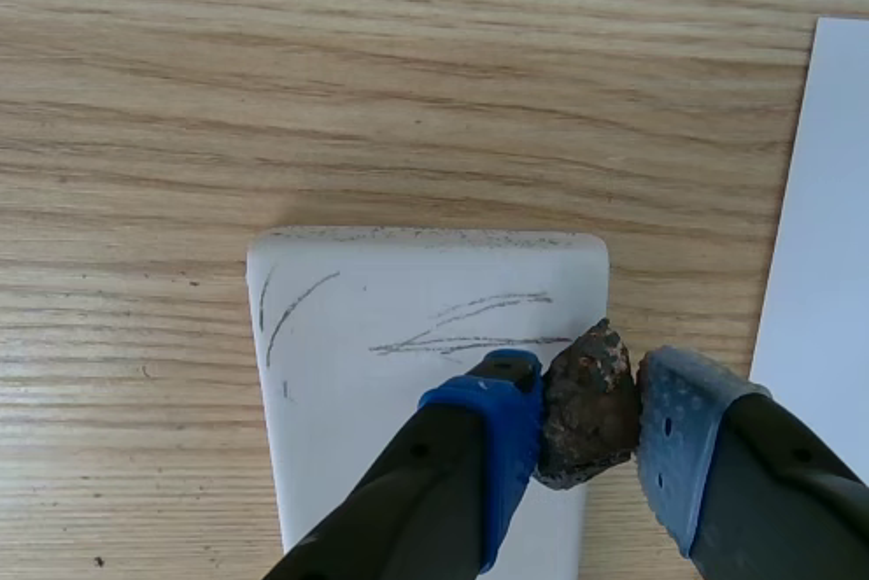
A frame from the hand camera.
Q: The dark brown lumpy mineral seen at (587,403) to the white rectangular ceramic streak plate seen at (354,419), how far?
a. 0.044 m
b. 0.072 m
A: a. 0.044 m
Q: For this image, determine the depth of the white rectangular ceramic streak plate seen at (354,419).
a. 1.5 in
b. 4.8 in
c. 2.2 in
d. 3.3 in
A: b. 4.8 in
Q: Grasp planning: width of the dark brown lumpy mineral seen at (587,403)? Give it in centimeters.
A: 1.9 cm
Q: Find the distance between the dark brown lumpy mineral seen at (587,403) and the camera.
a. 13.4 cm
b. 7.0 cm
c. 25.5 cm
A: a. 13.4 cm
